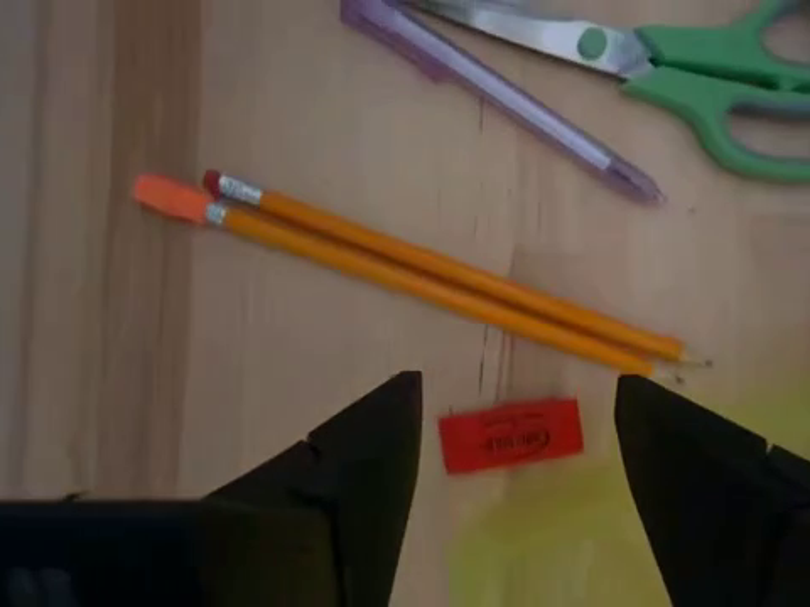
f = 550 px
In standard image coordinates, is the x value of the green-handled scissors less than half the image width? no
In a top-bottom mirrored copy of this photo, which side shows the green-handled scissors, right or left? right
